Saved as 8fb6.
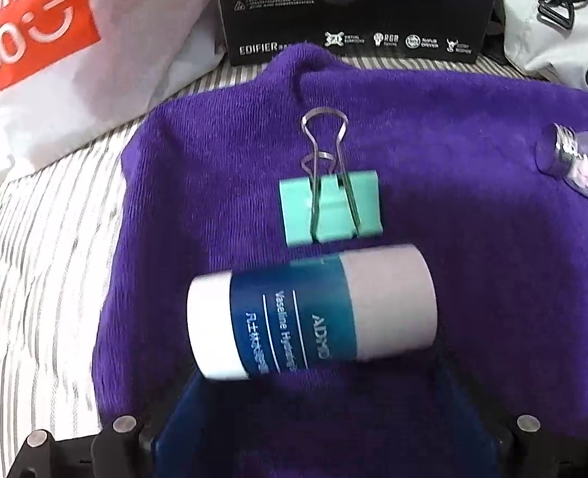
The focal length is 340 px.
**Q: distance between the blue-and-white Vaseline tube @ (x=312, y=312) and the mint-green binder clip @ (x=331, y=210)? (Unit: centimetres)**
5.8

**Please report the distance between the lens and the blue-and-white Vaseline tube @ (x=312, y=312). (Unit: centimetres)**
8.9

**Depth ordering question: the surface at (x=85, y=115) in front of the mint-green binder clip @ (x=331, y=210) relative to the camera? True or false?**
false

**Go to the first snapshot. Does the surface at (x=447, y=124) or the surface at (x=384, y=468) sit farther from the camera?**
surface at (x=447, y=124)

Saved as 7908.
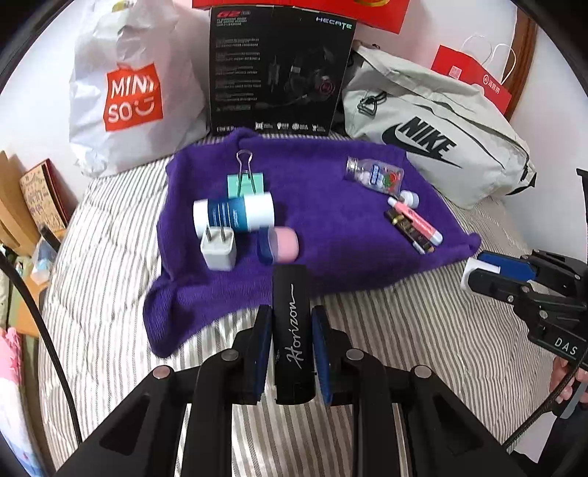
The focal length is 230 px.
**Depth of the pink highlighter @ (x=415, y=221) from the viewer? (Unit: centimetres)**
25.2

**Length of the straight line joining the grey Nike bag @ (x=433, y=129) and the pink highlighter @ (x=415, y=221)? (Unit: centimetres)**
17.1

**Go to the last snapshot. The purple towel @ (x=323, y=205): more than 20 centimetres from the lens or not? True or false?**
true

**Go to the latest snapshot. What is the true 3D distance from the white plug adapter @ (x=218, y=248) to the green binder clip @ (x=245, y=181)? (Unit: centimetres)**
10.1

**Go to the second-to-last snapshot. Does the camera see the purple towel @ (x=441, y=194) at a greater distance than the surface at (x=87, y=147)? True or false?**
false

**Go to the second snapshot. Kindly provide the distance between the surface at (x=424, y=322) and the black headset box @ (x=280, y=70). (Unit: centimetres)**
37.9

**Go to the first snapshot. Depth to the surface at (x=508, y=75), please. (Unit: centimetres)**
22.8

